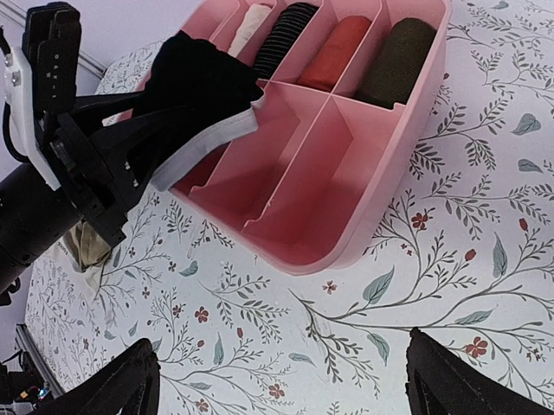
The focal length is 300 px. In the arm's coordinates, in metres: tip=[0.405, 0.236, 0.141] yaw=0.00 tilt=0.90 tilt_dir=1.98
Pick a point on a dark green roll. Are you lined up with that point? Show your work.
Dark green roll: at (389, 81)
Spot straight below the gripper: (360, 328)
Gap right in the image ≈ 0.054 m
Gap up in the image ≈ 0.165 m
Image right, in the arm's axes = (cos(yaw), sin(yaw)) = (cos(0.00), sin(0.00)) = (1.000, 0.000)
Image up, in the arm's axes = (-sin(yaw), cos(yaw)) = (0.000, 1.000)
Move = gap right * image right + gap up * image up = 0.054 * (1.000, 0.000) + 0.165 * (0.000, 1.000) = (0.054, 0.165) m
Goal = tip + move = (0.405, 0.236) + (0.054, 0.165) = (0.459, 0.401) m
Length of the move = sqrt(0.054^2 + 0.165^2) = 0.174 m
Lined up (within 0.02 m)? 0.174 >= 0.02, so no
